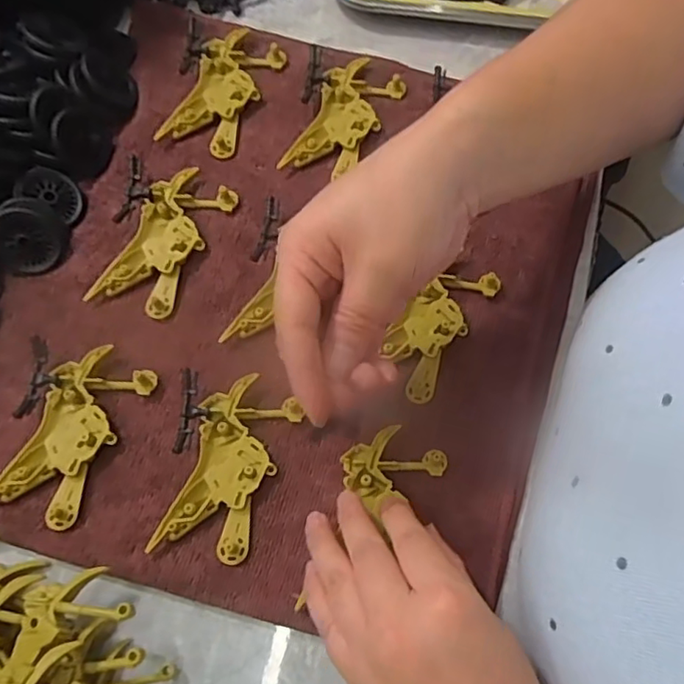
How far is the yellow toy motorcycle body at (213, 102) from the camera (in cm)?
40.2
